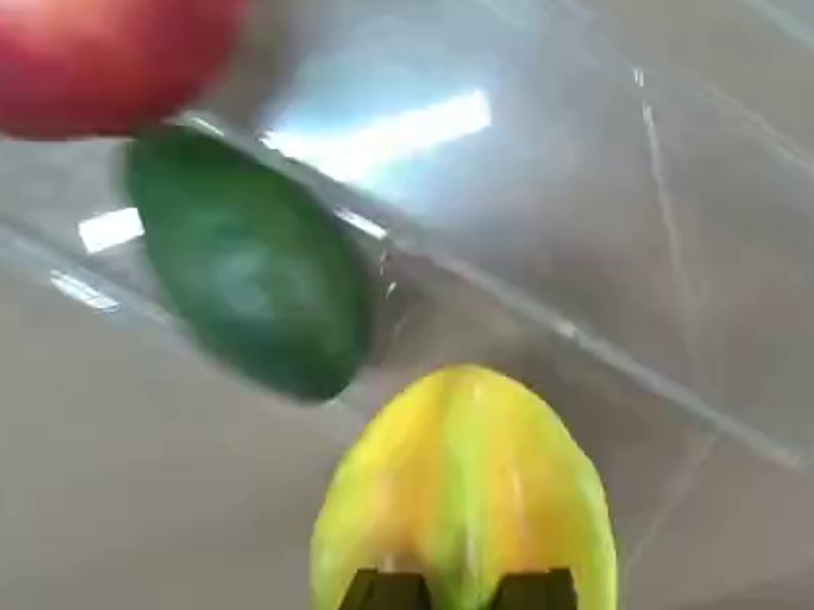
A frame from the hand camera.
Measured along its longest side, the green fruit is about 9.5 centimeters.
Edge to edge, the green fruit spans 5.5 centimeters.
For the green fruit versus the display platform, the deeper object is the display platform.
